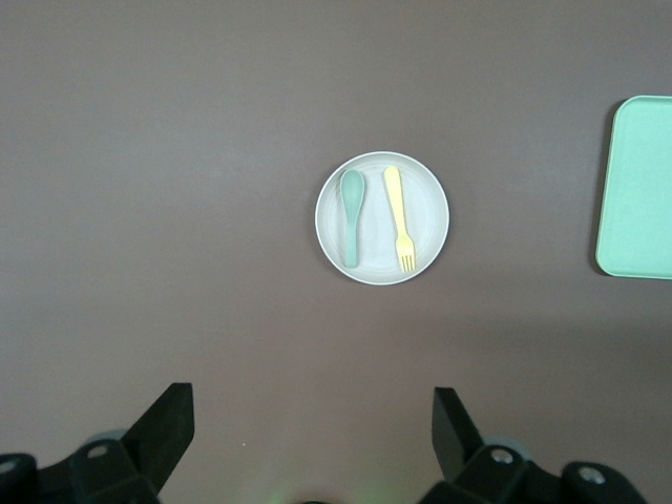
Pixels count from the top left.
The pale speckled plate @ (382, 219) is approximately 0.20 m in width.
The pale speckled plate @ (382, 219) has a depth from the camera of 0.63 m.
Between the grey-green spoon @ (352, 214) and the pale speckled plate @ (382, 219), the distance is 0.05 m.
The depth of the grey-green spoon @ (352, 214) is 0.62 m.
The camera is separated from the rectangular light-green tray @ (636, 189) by 0.60 m.
